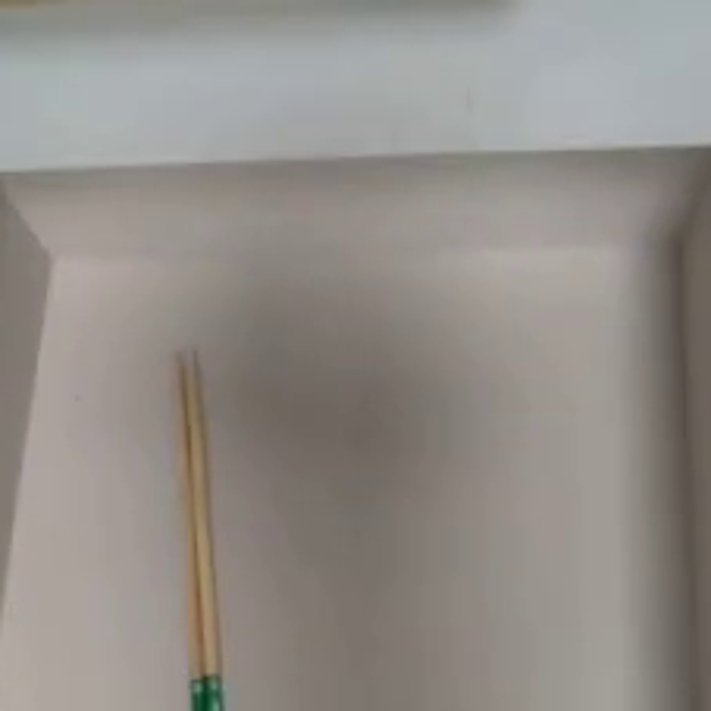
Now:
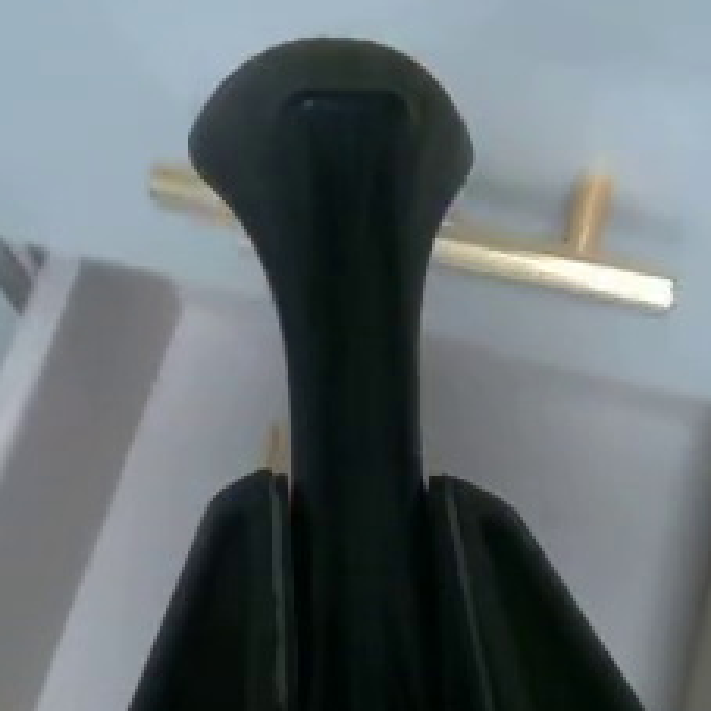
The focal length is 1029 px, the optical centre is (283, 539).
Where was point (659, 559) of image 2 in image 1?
[625, 403]
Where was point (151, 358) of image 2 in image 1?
[30, 322]
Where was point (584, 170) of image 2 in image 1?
out of view
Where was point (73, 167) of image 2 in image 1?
out of view
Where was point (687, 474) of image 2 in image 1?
[633, 306]
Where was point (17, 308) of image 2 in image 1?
out of view
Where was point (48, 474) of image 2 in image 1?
out of view
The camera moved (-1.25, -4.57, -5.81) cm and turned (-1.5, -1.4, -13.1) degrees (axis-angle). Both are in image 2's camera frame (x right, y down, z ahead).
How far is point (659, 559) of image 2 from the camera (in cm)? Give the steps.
Match in image 1: (625, 403)
Lens distortion: small
Without the rotation = (625, 403) rotated by (1.5, 1.4, 13.1) degrees = (679, 459)
Shift in y = 459 − 559 = -100 px
Pixels from centre = 459 − 539 = -80 px
Depth = (focal length × move down − pixels from centre × move ahead) ÷ shift = (1029 × (-4.57) − (-80) × (-5.81)) ÷ (-100) = (-4702.53 − 464.8) ÷ (-100) = -5167.33 ÷ (-100) = 51.7 cm
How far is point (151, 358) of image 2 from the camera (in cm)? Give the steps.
Match in image 1: (30, 322)
Lens distortion: small
Without the rotation = (30, 322) rotated by (1.5, 1.4, 13.1) degrees = (113, 246)
Shift in y = 246 − 358 = -112 px
Pixels from centre = 246 − 539 = -293 px
Depth = (focal length × move down − pixels from centre × move ahead) ÷ shift = (1029 × (-4.57) − (-293) × (-5.81)) ÷ (-112) = (-4702.53 − 1702.33) ÷ (-112) = -6404.86 ÷ (-112) = 57.2 cm
